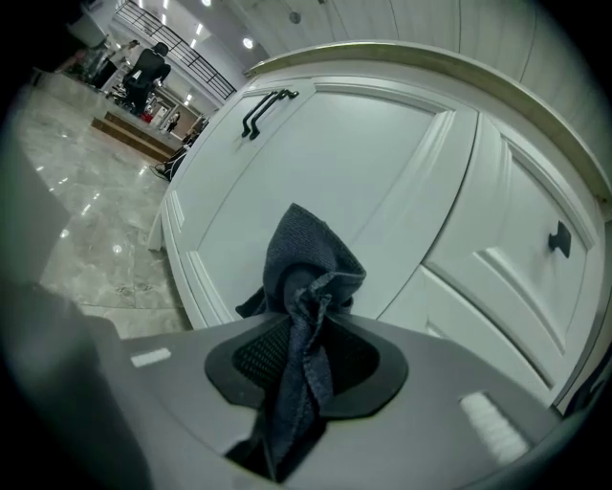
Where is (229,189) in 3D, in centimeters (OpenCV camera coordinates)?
(-11.8, -7.7, 19.1)

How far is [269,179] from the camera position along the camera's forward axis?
16.3 cm

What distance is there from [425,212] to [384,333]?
0.299ft

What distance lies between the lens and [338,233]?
0.392 feet

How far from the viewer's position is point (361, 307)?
9.9cm

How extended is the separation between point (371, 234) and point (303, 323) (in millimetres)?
83

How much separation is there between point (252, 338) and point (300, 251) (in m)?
0.064

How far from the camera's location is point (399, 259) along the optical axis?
0.310 ft

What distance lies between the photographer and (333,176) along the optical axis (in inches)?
5.18

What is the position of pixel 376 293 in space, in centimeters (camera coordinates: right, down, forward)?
(4.8, 3.7, 9.6)

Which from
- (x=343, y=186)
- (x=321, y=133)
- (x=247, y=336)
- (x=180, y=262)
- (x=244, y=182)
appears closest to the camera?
(x=247, y=336)

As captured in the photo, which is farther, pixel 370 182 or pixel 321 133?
pixel 321 133

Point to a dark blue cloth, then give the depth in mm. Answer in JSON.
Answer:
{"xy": [304, 272], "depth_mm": 103}

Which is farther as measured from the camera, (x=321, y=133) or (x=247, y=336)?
(x=321, y=133)

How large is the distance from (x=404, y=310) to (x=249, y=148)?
275mm

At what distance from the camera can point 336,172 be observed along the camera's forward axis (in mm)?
131

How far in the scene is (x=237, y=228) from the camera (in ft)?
0.556

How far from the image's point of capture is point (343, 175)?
128 mm
